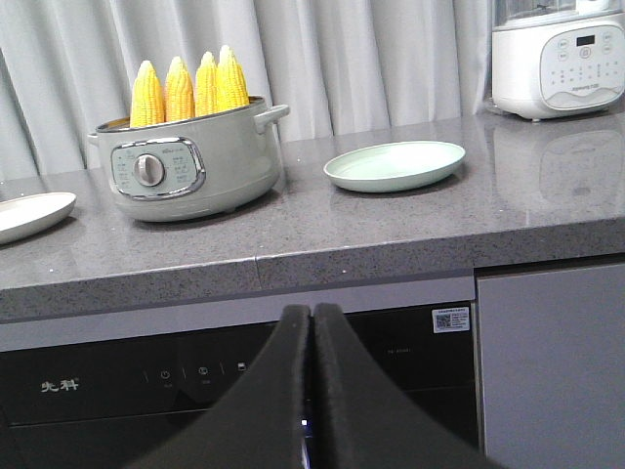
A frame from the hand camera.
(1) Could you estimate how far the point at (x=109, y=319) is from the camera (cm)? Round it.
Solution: Somewhere near 56cm.
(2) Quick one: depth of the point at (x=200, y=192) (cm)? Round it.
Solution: It's 61cm away.
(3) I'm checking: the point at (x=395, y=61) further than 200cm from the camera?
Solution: no
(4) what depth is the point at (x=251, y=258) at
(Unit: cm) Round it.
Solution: The depth is 51cm.
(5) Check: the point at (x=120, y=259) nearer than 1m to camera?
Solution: yes
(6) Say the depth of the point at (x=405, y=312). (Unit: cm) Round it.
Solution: Approximately 54cm.
